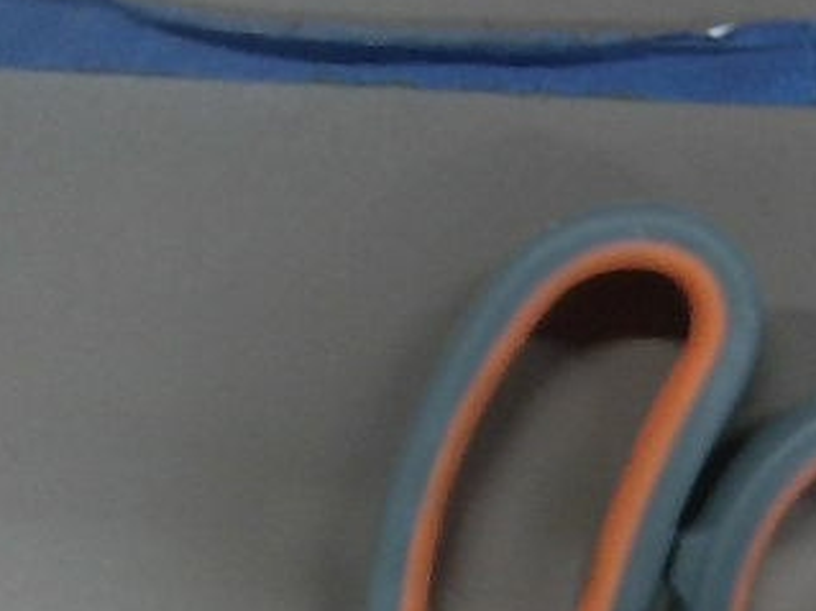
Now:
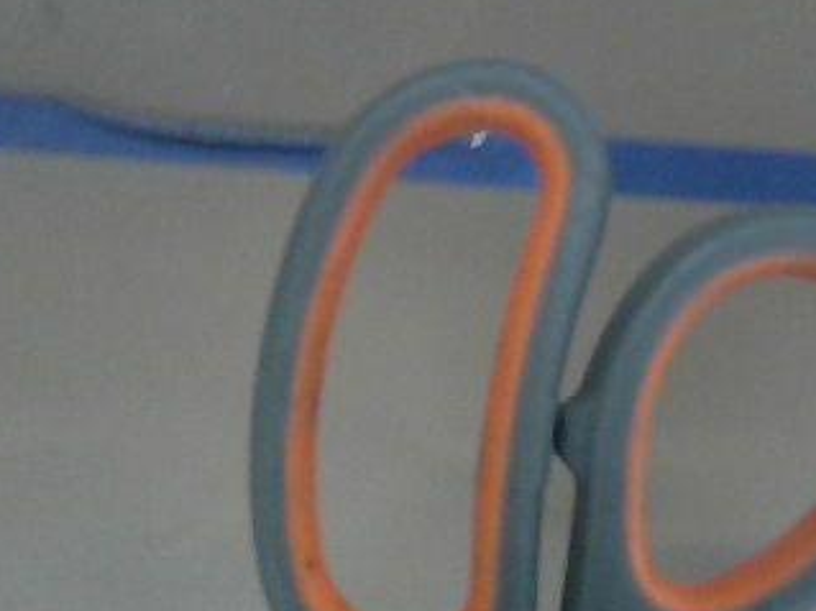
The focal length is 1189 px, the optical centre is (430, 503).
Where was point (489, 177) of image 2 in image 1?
[721, 92]
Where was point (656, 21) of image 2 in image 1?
out of view
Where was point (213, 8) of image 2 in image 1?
out of view
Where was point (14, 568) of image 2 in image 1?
out of view
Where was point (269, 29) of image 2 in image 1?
out of view
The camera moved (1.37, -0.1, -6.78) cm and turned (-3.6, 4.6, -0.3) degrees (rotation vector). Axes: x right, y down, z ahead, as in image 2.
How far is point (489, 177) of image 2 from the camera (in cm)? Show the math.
Match in image 1: (721, 92)
Lens distortion: small
Without the rotation = (721, 92) rotated by (3.6, -4.6, 0.3) degrees = (630, 15)
Shift in y = 15 - 177 = -162 px
Pixels from centre = 15 - 503 = -488 px
Depth = (focal length × move down - pixels from centre × move ahead) / shift = (1189 × (-0.1) - (-488) × (-6.78)) / (-162) = (-118.9 - 3308.64) / (-162) = -3427.54 / (-162) = 21.2 cm
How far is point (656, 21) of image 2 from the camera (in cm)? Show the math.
Match in image 1: out of view, so can't triangulate
Depth ≈ 20.8 cm
